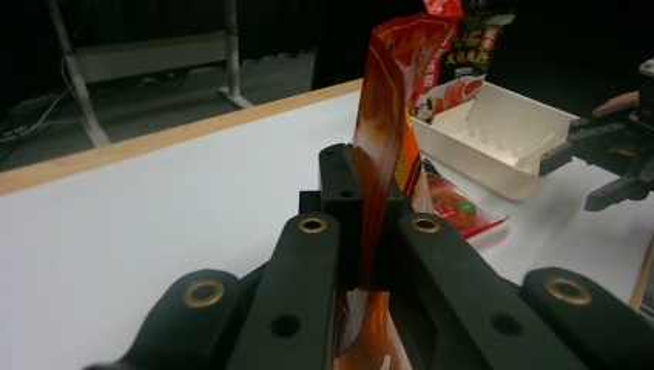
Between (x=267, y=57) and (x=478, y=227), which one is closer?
(x=478, y=227)

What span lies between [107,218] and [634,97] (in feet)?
1.839

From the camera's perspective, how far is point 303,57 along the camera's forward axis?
2.833 m

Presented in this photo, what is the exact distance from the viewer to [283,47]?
8.717ft

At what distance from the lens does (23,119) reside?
5.275 ft

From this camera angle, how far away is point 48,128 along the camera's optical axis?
1.581 meters

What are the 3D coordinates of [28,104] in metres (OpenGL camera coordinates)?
(-1.522, 0.416, -1.694)

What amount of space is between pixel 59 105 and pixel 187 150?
1801mm

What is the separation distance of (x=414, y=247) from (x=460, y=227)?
33.2 centimetres

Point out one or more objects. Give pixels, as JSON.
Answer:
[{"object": "film", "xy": [394, 85]}]

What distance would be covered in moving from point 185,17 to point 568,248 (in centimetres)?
227.8

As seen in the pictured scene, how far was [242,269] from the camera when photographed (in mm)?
314

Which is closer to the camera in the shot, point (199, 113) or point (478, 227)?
point (478, 227)

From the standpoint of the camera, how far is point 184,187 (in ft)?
1.292

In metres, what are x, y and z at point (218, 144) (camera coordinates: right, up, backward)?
(-0.154, 0.059, -0.473)

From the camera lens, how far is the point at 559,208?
452mm

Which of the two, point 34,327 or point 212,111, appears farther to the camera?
point 212,111

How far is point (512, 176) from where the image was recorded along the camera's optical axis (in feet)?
1.395
